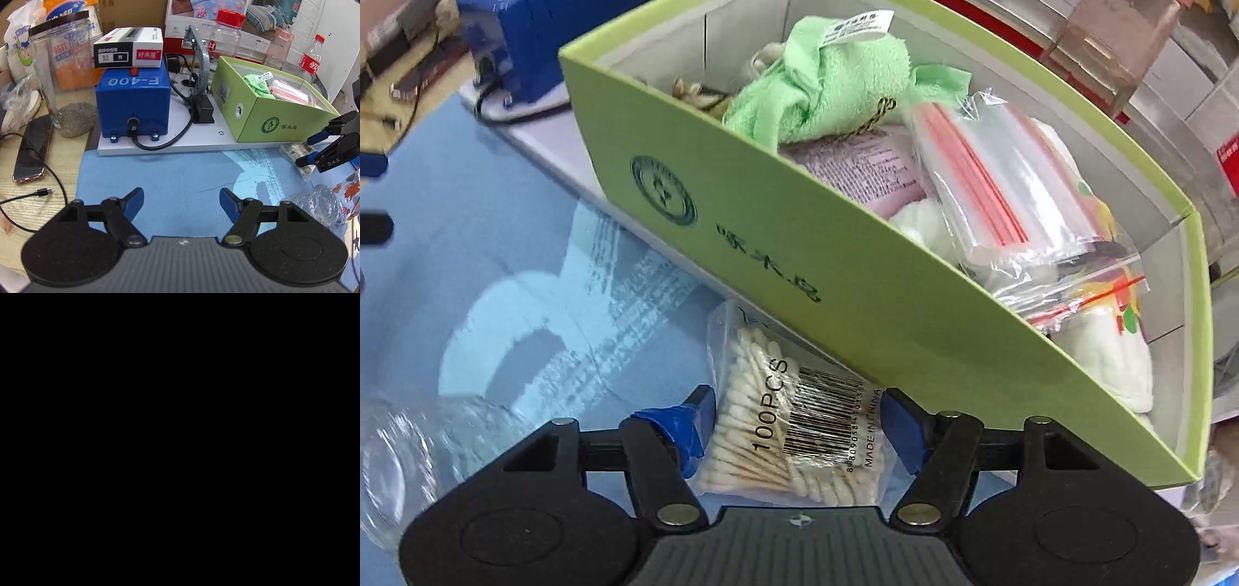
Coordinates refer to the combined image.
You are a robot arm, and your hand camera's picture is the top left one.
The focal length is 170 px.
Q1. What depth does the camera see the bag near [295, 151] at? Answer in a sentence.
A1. The bag near [295, 151] lies at roughly 0.261 m from the camera.

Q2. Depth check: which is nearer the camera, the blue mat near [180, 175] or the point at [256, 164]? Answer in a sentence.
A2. Of the blue mat near [180, 175] and the point at [256, 164], the one in front from the camera's view is the blue mat near [180, 175].

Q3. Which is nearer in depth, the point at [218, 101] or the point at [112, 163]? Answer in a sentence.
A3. Of the two, the point at [218, 101] and the point at [112, 163], the one nearest the camera is the point at [112, 163].

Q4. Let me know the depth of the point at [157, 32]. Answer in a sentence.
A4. Looking through the camera, the point at [157, 32] is about 0.241 m away.

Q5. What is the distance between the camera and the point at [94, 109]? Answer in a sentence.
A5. The point at [94, 109] lies at roughly 0.250 m from the camera.

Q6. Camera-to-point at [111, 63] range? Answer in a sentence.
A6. The range from the camera to the point at [111, 63] is 0.197 m.

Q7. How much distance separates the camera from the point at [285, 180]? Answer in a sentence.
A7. In camera coordinates, the point at [285, 180] has a depth of 0.247 m.

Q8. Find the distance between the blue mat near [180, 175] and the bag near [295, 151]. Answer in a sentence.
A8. distance from the blue mat near [180, 175] to the bag near [295, 151] is roughly 0.214 m

